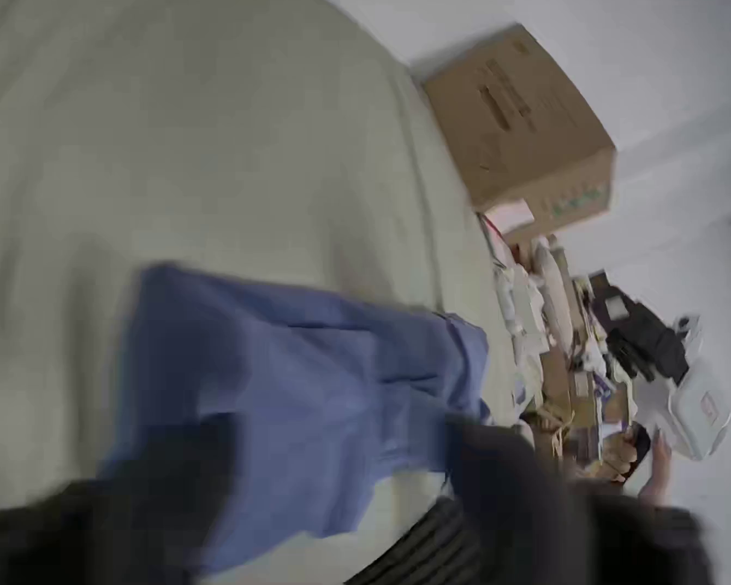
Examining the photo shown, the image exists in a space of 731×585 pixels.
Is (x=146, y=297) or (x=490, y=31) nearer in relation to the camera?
(x=146, y=297)

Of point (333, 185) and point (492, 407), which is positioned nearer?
point (333, 185)

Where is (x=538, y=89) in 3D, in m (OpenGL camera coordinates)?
(0.579, 0.652, -0.777)

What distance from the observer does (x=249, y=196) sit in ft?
0.766

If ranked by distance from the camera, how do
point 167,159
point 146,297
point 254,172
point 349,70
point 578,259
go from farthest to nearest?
point 578,259 → point 349,70 → point 254,172 → point 167,159 → point 146,297

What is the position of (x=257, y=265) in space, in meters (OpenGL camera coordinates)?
(-0.080, 0.020, -0.223)

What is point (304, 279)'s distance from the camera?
0.841 feet

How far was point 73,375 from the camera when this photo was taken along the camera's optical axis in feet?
0.343

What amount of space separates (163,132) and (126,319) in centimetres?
14.5

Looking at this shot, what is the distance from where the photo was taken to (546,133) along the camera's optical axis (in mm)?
771

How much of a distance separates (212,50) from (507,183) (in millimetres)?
857

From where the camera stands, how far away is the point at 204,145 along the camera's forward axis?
20.9cm

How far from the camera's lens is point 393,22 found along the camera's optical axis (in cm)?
76.8

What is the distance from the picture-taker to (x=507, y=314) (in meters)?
0.819

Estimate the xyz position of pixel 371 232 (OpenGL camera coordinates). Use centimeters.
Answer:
(0.8, 7.0, -36.4)

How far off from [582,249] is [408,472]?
263.0cm

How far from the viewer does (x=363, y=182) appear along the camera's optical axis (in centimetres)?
39.0

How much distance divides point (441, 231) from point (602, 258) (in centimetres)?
274.6

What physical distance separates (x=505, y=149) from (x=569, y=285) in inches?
54.89

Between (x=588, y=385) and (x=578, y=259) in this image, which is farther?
(x=578, y=259)

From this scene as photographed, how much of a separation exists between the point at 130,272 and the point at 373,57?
847 mm

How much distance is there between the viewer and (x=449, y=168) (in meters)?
0.839

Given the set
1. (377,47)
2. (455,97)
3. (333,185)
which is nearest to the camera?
(333,185)
